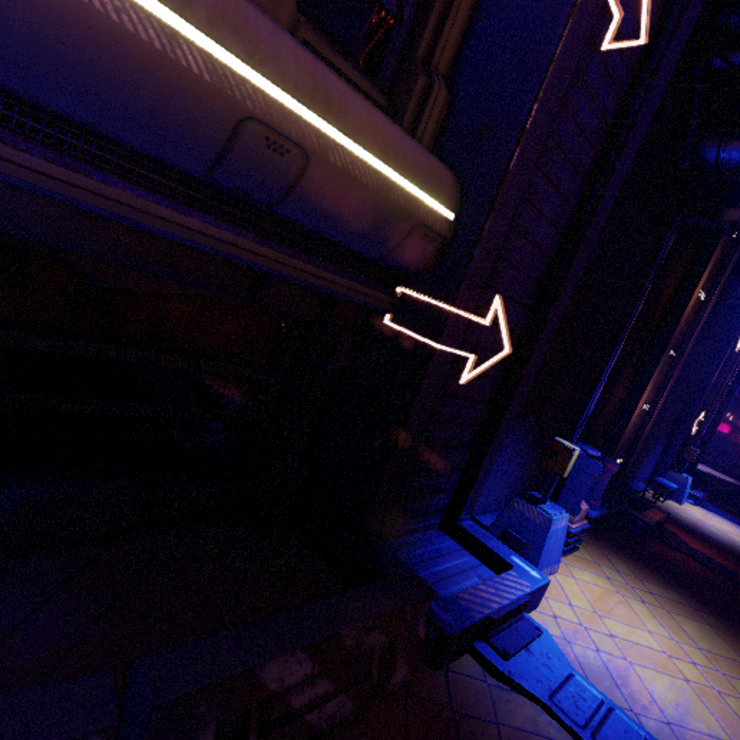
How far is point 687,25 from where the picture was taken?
568cm

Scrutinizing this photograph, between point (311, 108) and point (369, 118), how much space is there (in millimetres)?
616

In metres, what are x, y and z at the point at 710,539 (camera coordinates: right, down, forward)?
(10.20, 5.08, 12.80)

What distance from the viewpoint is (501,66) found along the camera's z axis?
188 inches

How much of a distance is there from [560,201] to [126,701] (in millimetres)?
6306

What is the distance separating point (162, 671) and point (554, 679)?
4.14 meters

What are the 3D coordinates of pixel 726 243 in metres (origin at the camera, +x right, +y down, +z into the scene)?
(9.51, -3.37, 11.59)

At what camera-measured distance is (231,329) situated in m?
5.13

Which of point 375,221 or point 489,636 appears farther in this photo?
point 489,636

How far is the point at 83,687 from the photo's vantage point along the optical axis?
2.36m

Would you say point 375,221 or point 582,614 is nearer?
point 375,221

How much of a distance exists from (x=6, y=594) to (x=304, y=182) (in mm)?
3965

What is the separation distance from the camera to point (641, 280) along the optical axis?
9.09m

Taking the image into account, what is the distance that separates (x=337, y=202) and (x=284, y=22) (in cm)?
153

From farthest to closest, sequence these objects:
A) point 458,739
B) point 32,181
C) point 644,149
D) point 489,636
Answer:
point 644,149 → point 489,636 → point 458,739 → point 32,181

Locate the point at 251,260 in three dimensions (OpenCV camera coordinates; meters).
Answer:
(-0.98, -0.92, 3.99)

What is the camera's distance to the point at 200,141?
3.21 m

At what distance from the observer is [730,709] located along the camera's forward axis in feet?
17.5

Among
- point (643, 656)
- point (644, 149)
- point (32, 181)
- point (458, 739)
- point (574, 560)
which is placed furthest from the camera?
point (574, 560)

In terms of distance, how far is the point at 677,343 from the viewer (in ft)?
39.8

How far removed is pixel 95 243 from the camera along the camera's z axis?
3931 millimetres

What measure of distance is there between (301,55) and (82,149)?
1.63 m

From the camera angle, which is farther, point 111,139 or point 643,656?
point 643,656
